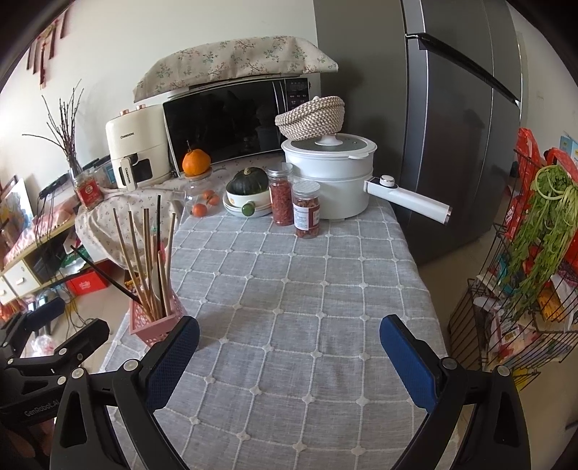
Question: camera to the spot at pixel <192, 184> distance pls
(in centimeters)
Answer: 55.9

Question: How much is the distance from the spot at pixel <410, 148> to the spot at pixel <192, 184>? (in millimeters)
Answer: 606

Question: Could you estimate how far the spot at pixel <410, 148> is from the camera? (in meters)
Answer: 0.483

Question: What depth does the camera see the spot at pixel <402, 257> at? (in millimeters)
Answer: 423

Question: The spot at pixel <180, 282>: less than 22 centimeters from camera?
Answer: nope

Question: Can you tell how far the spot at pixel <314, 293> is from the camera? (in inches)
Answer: 15.1

